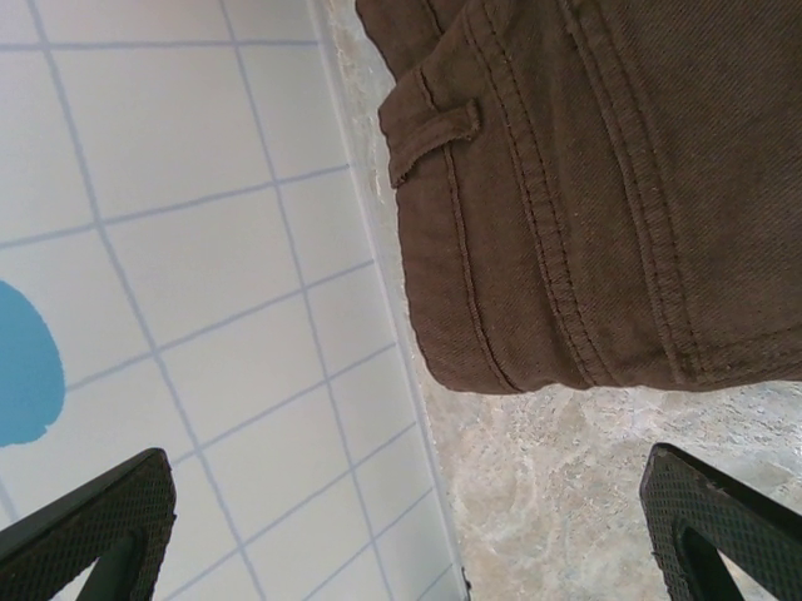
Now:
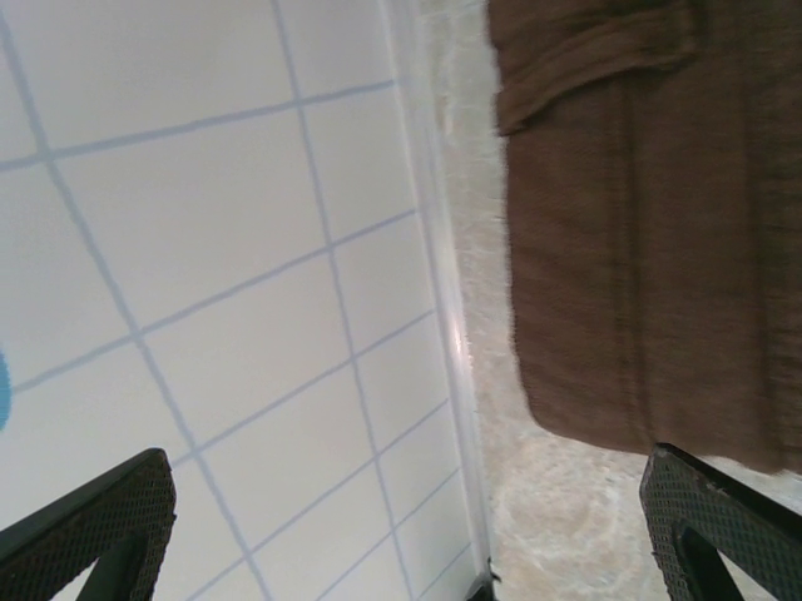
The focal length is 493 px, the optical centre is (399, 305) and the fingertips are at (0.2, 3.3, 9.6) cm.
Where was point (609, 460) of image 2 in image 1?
[521, 431]
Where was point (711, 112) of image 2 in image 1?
[493, 160]
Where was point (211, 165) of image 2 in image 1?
[212, 228]
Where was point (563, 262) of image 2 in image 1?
[433, 260]
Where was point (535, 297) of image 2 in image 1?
[419, 285]
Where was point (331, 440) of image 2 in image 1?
[311, 449]
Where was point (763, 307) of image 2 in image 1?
[538, 269]
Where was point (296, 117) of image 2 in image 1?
[274, 193]
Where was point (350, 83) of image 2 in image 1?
[314, 167]
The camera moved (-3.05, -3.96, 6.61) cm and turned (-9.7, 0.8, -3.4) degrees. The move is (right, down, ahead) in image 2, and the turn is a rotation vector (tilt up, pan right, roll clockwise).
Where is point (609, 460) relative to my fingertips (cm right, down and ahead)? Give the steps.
Match in image 1: (521, 431)
Lens distortion: small
Corrected for the turn = (521, 431) rotated by (9.7, -0.8, 3.4) degrees = (505, 351)
Shift in y = 351 - 460 = -109 px
Pixels from centre = 351 - 305 = 46 px
Depth = (focal length × move down - pixels from centre × move ahead) / shift = (493 × (-3.96) - 46 × 6.61) / (-109) = (-1952.28 - 304.06) / (-109) = -2256.34 / (-109) = 20.7 cm
Right of the camera = (x - centre x) × depth / focal length = (609 - 399) × 20.7 / 493 = 8.8 cm
Down from the camera = (y - centre y) × depth / focal length = (460 - 305) × 20.7 / 493 = 6.5 cm
From the fingertips = (right, down, depth) - fingertips = (8.8, 6.5, 20.7) - (0.2, 3.3, 9.6) = (8.6, 3.2, 11.1) cm
Between the fingers? no
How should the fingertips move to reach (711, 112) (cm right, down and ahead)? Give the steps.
Match in image 1: (493, 160)
Lens distortion: small
Corrected for the turn = (493, 160) rotated by (9.7, -0.8, 3.4) degrees = (503, 70)
Shift in x = 503 - 711 = -208 px
Pixels from centre = 503 - 399 = 104 px
Depth = (focal length × move right - pixels from centre × move ahead) / shift = (493 × (-3.05) - 104 × 6.61) / (-208) = (-1503.65 - 687.44) / (-208) = -2191.09 / (-208) = 10.5 cm
Right of the camera = (x - centre x) × depth / focal length = (711 - 399) × 10.5 / 493 = 6.6 cm
Down from the camera = (y - centre y) × depth / focal length = (112 - 305) × 10.5 / 493 = -4.1 cm
From the fingertips = (right, down, depth) - fingertips = (6.6, -4.1, 10.5) - (0.2, 3.3, 9.6) = (6.4, -7.4, 0.9) cm
Between the fingers? no
